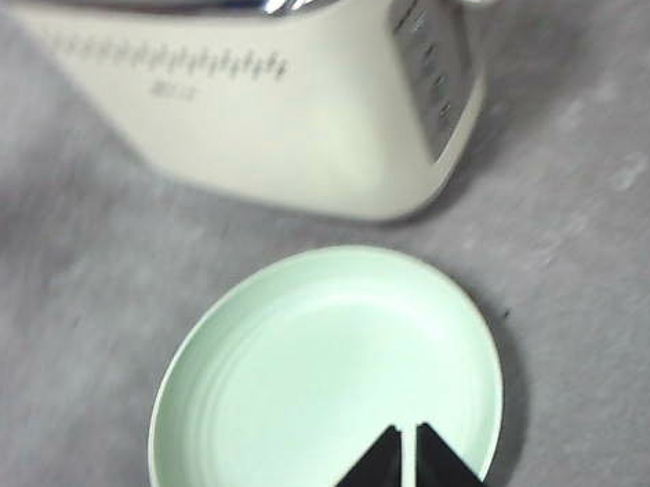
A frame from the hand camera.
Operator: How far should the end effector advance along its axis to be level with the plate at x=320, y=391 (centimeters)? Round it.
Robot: Looks like 21 centimetres.
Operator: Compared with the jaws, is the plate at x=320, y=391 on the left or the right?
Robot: Left!
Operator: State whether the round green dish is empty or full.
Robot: The part of the green dish in view is empty.
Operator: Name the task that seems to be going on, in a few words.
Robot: Possibly reaching for a plate.
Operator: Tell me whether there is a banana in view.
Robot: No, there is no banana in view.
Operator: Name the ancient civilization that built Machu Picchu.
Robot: Machu Picchu was built by the Inca civilization.
